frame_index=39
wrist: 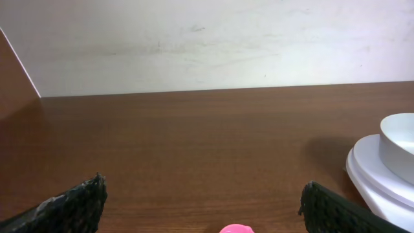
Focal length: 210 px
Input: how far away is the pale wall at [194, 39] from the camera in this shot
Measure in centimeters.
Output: It's 55.8 cm away.
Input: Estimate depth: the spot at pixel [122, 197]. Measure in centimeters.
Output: Somewhere near 30.6 cm.
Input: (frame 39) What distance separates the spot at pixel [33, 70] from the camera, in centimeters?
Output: I'd estimate 61.3 cm.
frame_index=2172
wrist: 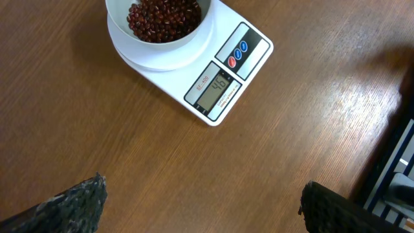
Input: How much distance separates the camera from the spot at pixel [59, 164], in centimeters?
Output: Maybe 29.6 cm.
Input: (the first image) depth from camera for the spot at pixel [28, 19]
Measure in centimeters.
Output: 54.4 cm or so.
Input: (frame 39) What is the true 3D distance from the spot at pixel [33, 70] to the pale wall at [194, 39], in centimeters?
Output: ~48.5 cm
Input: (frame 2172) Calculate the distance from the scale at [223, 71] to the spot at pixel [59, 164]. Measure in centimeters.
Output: About 26.8 cm apart.
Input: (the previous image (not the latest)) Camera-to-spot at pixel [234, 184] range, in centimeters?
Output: Depth: 31.3 cm.
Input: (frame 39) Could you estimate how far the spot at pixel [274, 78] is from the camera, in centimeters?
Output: Depth: 60.5 cm.
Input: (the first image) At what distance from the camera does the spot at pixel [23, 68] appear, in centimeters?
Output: It's roughly 61.0 cm from the lens.
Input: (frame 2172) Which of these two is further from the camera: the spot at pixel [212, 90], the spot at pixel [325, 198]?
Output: The spot at pixel [212, 90] is further away.
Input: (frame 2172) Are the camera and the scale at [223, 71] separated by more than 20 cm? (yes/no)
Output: yes
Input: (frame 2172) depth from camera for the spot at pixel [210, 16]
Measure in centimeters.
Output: Somewhere near 28.7 cm.
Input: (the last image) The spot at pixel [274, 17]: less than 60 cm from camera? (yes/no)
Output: yes
